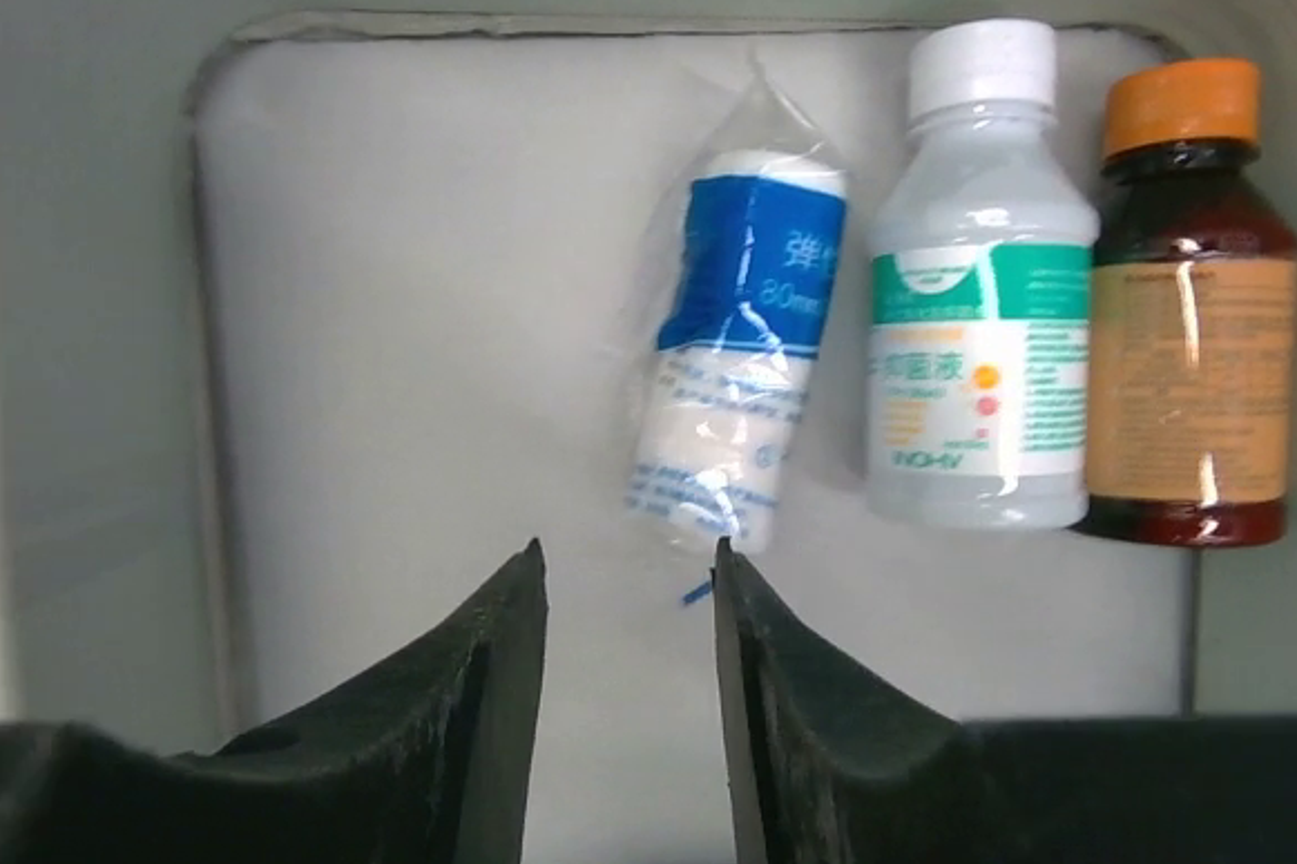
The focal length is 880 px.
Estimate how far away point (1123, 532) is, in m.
0.181
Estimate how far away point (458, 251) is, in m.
0.198
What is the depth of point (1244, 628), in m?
0.203
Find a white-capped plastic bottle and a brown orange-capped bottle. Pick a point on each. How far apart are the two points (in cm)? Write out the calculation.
White-capped plastic bottle: at (983, 233), depth ≈ 16.6 cm
Brown orange-capped bottle: at (1197, 255), depth ≈ 17.1 cm
Offset in the image plane ≈ 4.4 cm
Depth offset = 17.1 - 16.6 = 0.5 cm
Straight-line distance = √(offset in the image plane² + depth offset²) = √(4.4² + 0.5²) = 4.4 cm
